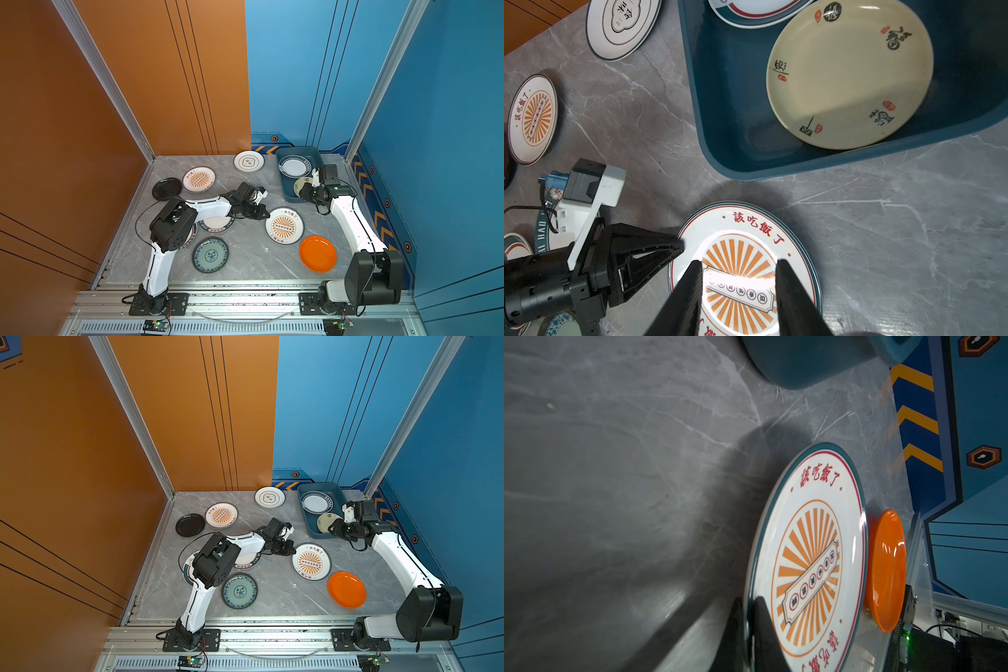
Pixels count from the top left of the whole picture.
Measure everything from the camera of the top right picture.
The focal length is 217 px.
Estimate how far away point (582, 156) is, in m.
0.400
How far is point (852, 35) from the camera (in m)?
0.231
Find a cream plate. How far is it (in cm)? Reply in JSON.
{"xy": [848, 70], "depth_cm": 23.2}
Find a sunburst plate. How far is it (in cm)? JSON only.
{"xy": [737, 227], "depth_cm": 25.3}
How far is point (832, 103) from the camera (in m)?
0.235
